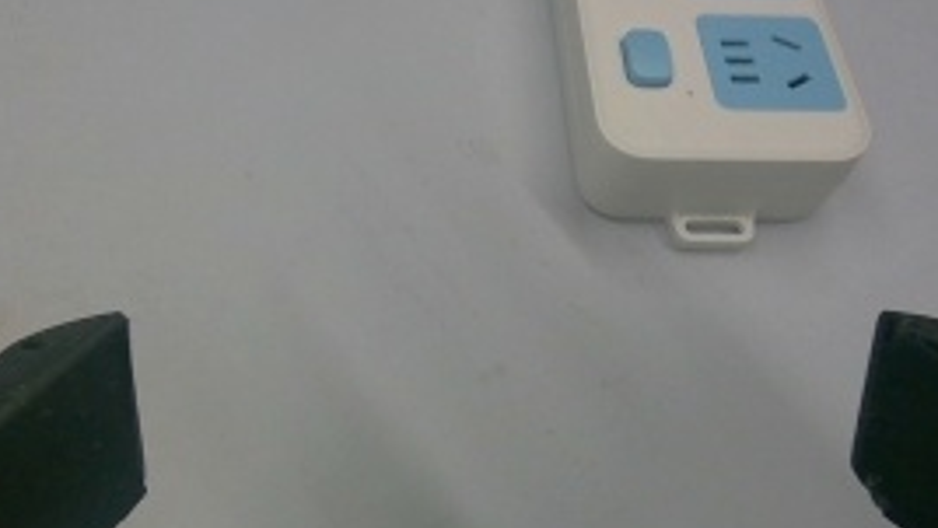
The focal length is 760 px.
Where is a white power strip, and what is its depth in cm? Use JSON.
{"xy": [715, 120], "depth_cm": 18.9}
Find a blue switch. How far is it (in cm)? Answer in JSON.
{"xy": [645, 43], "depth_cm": 20.0}
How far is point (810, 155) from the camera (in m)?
0.186
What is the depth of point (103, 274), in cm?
19.6
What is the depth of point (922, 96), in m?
0.235
